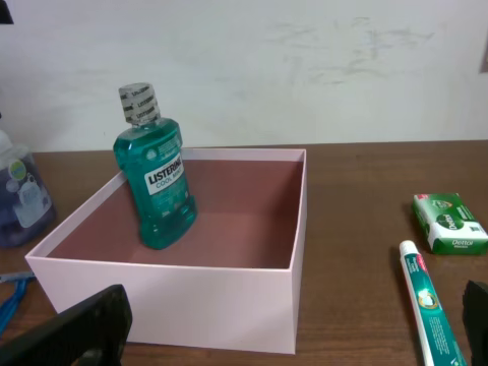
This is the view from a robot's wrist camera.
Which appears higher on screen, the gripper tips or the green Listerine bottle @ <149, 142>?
In the photo, the green Listerine bottle @ <149, 142> appears higher than the gripper tips.
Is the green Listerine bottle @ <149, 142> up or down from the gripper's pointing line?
It's down in the gripper's frame.
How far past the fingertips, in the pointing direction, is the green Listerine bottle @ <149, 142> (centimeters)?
The green Listerine bottle @ <149, 142>: 23.2 centimeters.
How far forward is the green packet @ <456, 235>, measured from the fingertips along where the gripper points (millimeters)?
It's 216 millimeters.
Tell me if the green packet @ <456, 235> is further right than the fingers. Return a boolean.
True
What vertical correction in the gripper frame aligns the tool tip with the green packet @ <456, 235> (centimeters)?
Move the gripper 12.0 centimeters down.
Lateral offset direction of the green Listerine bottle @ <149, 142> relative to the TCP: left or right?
That's left.
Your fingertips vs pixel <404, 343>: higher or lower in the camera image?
In the camera image, the fingertips appear higher than pixel <404, 343>.
